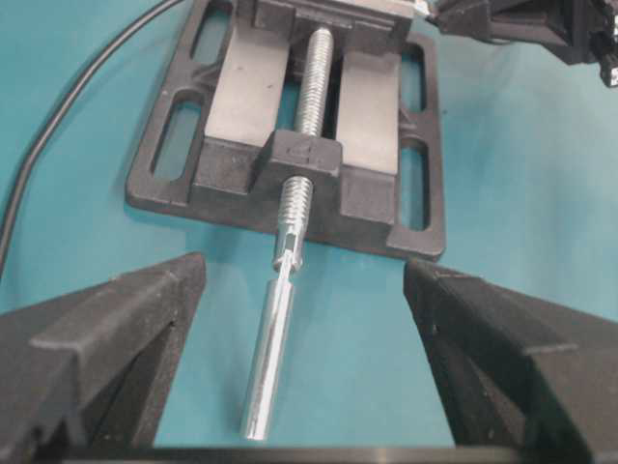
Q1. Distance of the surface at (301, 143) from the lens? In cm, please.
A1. Looks like 28 cm.

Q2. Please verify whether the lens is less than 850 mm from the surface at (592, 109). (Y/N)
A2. Y

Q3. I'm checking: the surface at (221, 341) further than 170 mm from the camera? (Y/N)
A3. Y

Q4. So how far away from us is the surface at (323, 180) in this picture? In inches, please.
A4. Its depth is about 11 in.

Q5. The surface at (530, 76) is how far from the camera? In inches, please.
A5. It's 17 in away.

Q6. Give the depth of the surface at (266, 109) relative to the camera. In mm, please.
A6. Around 323 mm.

